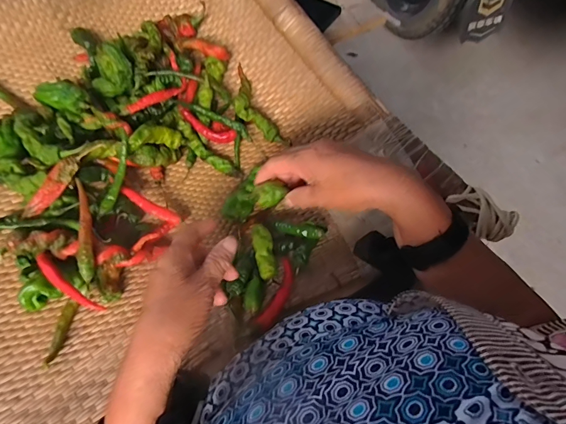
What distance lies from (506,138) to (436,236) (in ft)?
3.46

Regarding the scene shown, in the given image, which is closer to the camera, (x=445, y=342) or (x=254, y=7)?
(x=445, y=342)

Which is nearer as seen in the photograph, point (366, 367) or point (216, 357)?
point (366, 367)

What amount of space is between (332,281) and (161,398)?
0.22 meters

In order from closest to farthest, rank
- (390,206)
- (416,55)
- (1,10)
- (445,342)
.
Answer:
1. (445,342)
2. (390,206)
3. (1,10)
4. (416,55)

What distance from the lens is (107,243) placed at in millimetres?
402

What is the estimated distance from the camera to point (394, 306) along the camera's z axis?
34.0 cm

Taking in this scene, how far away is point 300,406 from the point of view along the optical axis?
23.1 centimetres

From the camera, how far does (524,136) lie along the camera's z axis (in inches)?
46.12

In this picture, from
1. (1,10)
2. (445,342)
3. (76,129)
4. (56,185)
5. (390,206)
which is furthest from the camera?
(1,10)

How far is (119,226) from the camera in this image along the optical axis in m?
0.44

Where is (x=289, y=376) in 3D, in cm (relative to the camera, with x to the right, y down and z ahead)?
(0.4, 11.7, 26.4)

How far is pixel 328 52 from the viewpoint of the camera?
499mm

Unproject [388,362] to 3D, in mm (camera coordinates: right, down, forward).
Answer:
(68, 97, 239)

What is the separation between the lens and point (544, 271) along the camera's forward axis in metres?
0.91

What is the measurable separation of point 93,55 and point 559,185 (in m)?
1.16

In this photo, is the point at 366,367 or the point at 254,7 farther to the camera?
the point at 254,7

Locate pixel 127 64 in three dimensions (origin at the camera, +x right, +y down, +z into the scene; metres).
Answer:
(-0.208, -0.197, 0.493)

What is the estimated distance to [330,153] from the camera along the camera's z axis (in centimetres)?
34.8

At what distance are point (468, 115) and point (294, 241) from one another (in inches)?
38.53

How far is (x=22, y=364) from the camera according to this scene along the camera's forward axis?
0.37m

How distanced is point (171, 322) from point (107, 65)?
15.40 inches

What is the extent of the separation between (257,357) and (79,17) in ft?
1.85
